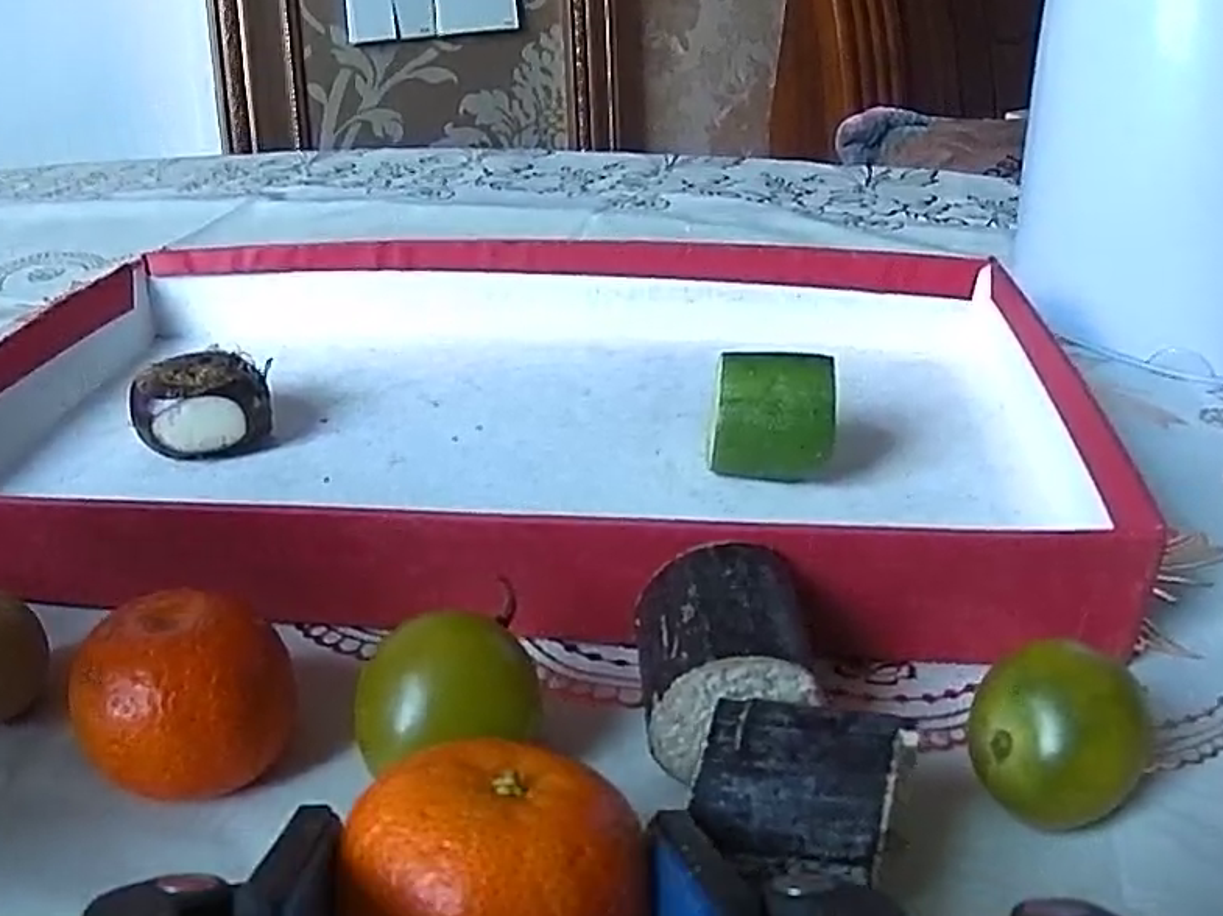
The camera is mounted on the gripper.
In the camera image, is it false that the green chunk isn't on the white electric kettle's right?
no
To make the white electric kettle's bounding box enclose the green chunk as well, do you extend it on the right or left side?
left
Using screen coordinates where y increases downward, is the dy needed to move a cursor from the green chunk to the white electric kettle positive or negative?
negative
